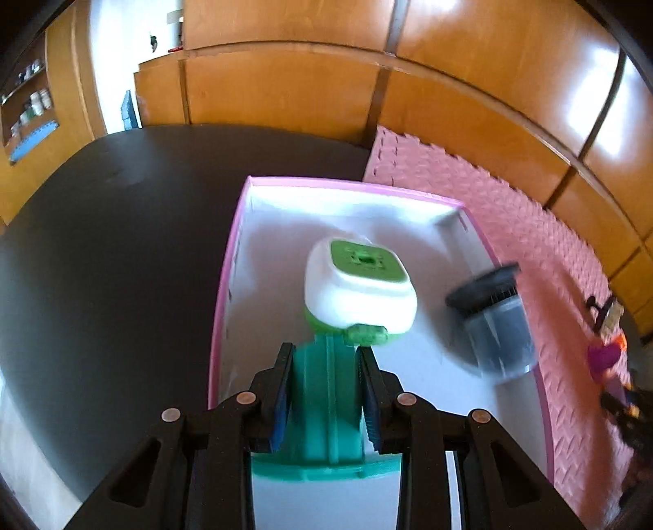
closer to camera: the spot at pixel 438,143 or the pink-rimmed tray located at 223,294?
pink-rimmed tray located at 223,294

Along the camera's optical axis, how much farther is the spot at pixel 400,201 than the dark grey cup located at 494,322 (cm)? Leave out the unit.
7

Range to the spot at pixel 278,107 (cm)? Leave out the unit.
36

How far is the spot at pixel 192,385 from me, looking through this camera (cm)? Leave out the unit.
13

